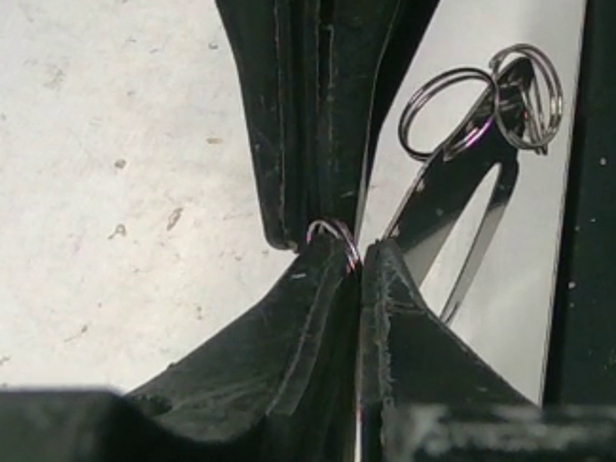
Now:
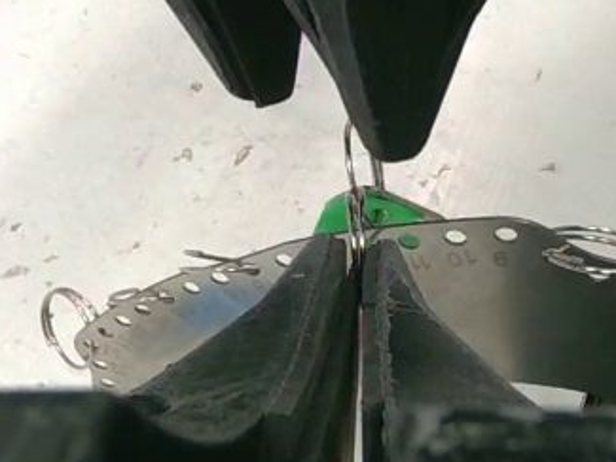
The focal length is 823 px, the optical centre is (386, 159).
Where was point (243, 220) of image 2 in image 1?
[184, 281]
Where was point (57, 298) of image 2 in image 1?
hidden
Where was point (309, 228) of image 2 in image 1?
[250, 273]
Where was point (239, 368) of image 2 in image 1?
on the gripper
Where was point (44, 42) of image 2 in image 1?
out of view
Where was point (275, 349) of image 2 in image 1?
on the gripper
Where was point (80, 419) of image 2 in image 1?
on the gripper
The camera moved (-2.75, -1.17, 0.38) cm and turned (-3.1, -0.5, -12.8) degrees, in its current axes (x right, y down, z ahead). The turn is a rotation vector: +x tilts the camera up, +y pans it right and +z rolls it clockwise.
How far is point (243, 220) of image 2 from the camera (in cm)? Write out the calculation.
In image 1: (184, 281)
Lens distortion: small
With the camera's turn undone = (184, 281) rotated by (3.1, 0.5, 12.8) degrees = (176, 189)
Disparity in x = 176 - 243 = -67 px
Pixels from centre = 176 - 386 = -210 px
Depth = (focal length * move right - pixels from centre * move ahead) / disparity = (823 * (-2.75) - (-210) * 0.38) / (-67) = (-2263.25 - (-79.8)) / (-67) = -2183.45 / (-67) = 32.6 cm
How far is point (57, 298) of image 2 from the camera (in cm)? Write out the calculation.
In image 1: hidden, so can't triangulate
Depth ≈ 30.2 cm
